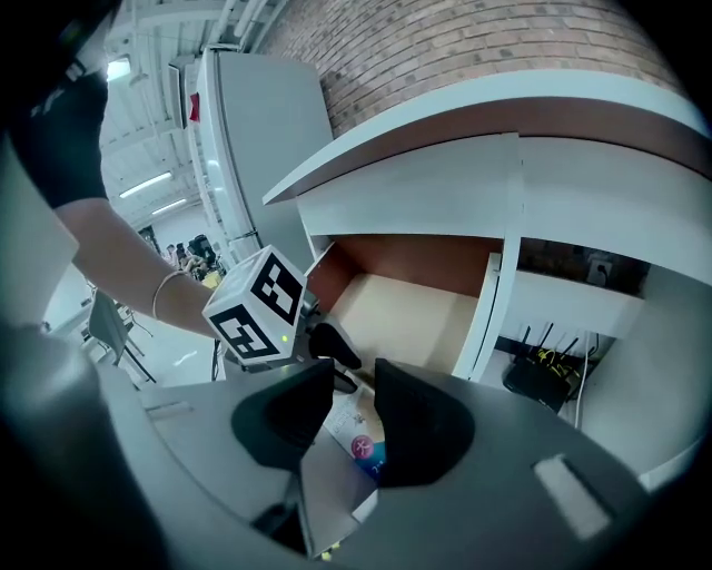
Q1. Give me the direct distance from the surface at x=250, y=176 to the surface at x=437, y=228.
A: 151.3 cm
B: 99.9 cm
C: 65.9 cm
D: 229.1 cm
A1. C

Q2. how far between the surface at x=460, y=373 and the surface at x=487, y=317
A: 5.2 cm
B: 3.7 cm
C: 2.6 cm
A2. A

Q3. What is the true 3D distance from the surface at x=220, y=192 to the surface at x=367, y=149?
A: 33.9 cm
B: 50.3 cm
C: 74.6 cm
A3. C

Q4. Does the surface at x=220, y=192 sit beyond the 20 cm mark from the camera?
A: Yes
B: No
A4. A

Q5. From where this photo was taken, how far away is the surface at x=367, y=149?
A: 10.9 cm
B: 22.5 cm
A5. A

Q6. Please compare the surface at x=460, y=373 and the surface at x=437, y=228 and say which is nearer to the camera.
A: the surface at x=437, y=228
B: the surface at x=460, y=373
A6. B

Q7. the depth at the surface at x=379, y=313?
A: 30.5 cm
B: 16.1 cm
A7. A

